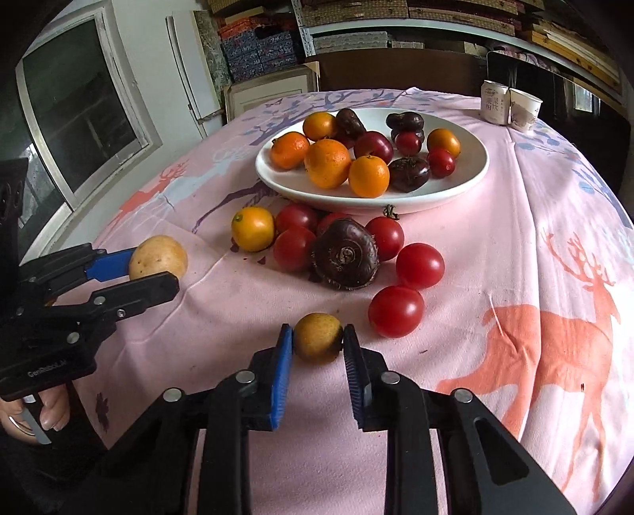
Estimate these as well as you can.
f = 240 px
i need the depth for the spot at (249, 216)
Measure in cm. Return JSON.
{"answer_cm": 17.9}

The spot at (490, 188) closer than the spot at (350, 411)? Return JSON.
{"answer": false}

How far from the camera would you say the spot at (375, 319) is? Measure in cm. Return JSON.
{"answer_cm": 12.3}

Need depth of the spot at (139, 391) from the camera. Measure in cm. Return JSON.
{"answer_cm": 12.1}

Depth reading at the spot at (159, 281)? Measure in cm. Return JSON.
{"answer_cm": 11.2}

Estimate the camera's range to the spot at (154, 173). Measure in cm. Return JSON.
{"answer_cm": 104.9}

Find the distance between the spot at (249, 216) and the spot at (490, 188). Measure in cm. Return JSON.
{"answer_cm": 24.0}

